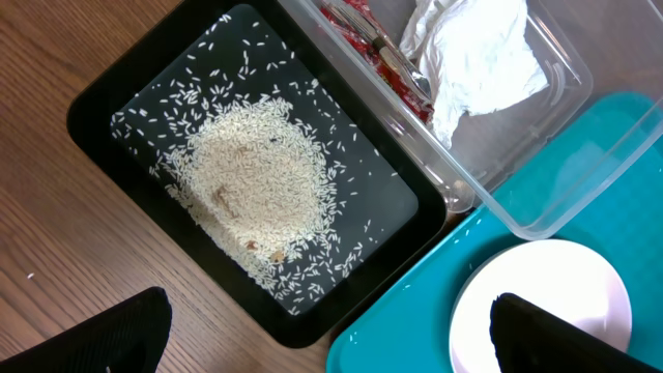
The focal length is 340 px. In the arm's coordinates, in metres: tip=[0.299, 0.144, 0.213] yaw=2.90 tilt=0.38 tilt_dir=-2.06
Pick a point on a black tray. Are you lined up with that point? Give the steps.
Black tray: at (295, 331)
Where the gripper would land: (307, 203)
Gap right in the image ~ -0.011 m
Gap up in the image ~ -0.117 m
Image right, in the arm's axes = (cos(yaw), sin(yaw)) = (cos(2.90), sin(2.90)) = (-0.971, 0.239)
Image up, in the arm's axes = (-sin(yaw), cos(yaw)) = (-0.239, -0.971)
Move = gap right * image right + gap up * image up = -0.011 * (-0.971, 0.239) + (-0.117) * (-0.239, -0.971) = (0.039, 0.111) m
New position = tip + move = (0.299, 0.144) + (0.039, 0.111) = (0.338, 0.255) m
Distance to move = sqrt(0.039**2 + 0.111**2) = 0.118 m
Lined up (within 0.02 m)? 0.118 >= 0.02, so no
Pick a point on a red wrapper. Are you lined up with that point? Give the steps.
Red wrapper: at (422, 109)
Where the gripper would land: (307, 203)
Gap right in the image ~ 0.091 m
Gap up in the image ~ 0.083 m
Image right, in the arm's axes = (cos(yaw), sin(yaw)) = (cos(2.90), sin(2.90)) = (-0.971, 0.239)
Image up, in the arm's axes = (-sin(yaw), cos(yaw)) = (-0.239, -0.971)
Move = gap right * image right + gap up * image up = 0.091 * (-0.971, 0.239) + 0.083 * (-0.239, -0.971) = (-0.108, -0.059) m
New position = tip + move = (0.299, 0.144) + (-0.108, -0.059) = (0.191, 0.085) m
Distance to move = sqrt((-0.108)**2 + (-0.059)**2) = 0.123 m
Lined up (within 0.02 m)? 0.123 >= 0.02, so no
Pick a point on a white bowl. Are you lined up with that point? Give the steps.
White bowl: at (551, 270)
Where the gripper would land: (307, 203)
Gap right in the image ~ 0.244 m
Gap up in the image ~ -0.067 m
Image right, in the arm's axes = (cos(yaw), sin(yaw)) = (cos(2.90), sin(2.90)) = (-0.971, 0.239)
Image up, in the arm's axes = (-sin(yaw), cos(yaw)) = (-0.239, -0.971)
Move = gap right * image right + gap up * image up = 0.244 * (-0.971, 0.239) + (-0.067) * (-0.239, -0.971) = (-0.221, 0.123) m
New position = tip + move = (0.299, 0.144) + (-0.221, 0.123) = (0.078, 0.267) m
Distance to move = sqrt((-0.221)**2 + 0.123**2) = 0.253 m
Lined up (within 0.02 m)? 0.253 >= 0.02, so no
